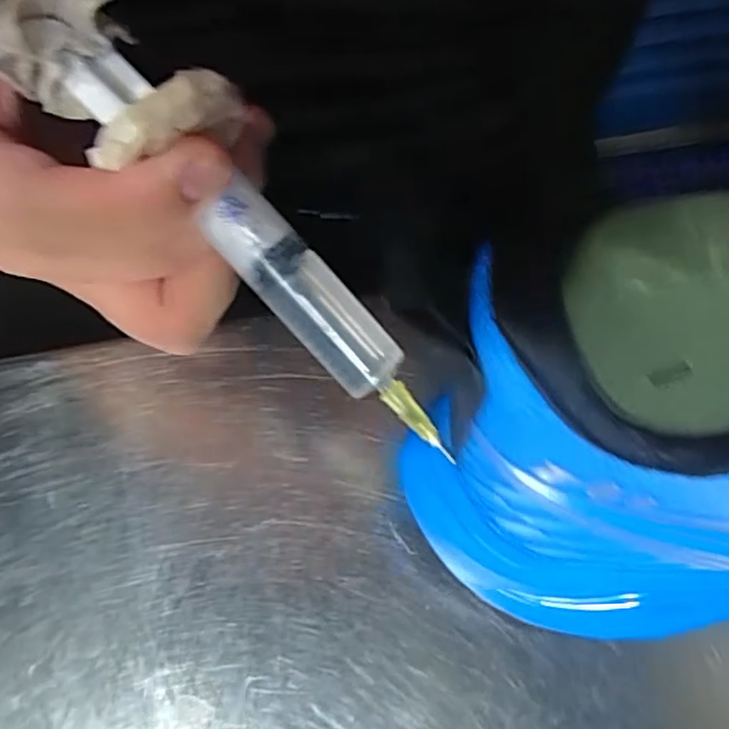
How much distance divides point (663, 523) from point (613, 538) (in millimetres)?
11

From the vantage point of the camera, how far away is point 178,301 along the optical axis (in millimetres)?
188

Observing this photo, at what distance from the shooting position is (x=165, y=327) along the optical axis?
18.9 centimetres

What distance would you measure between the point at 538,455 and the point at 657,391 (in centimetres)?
2.7

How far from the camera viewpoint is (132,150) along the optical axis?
0.135 metres

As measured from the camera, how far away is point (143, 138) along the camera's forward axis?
5.29 inches

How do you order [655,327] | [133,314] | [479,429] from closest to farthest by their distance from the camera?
[655,327], [479,429], [133,314]

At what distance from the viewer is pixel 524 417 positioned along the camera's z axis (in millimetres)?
131

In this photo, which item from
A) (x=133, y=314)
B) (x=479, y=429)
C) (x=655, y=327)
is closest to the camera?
(x=655, y=327)

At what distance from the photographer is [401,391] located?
167 millimetres

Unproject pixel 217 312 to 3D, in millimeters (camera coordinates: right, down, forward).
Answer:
(-42, -14, 195)

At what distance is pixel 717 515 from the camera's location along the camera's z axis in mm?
137

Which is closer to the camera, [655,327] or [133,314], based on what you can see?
[655,327]

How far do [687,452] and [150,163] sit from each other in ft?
0.402

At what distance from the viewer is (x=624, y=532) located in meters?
0.144

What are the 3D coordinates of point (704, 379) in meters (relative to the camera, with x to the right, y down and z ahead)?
(0.067, 0.003, 0.129)

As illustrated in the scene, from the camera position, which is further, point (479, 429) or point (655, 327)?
point (479, 429)

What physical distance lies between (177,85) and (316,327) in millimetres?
58

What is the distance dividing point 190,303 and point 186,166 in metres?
0.056

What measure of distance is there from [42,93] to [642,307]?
138mm

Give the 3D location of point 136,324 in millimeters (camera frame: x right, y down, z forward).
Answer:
(-63, -11, 190)

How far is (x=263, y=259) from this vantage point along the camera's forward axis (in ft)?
0.514
